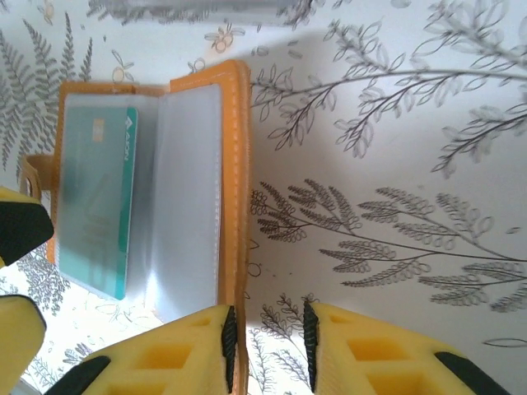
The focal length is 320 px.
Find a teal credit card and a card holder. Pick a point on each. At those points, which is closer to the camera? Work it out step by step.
Teal credit card: at (100, 135), depth: about 14.6 cm
Card holder: at (189, 225), depth: about 11.4 cm
Depths: 11.4 < 14.6
Closer: card holder
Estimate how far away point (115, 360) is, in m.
0.062
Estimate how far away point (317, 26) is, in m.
0.114
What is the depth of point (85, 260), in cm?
15.6
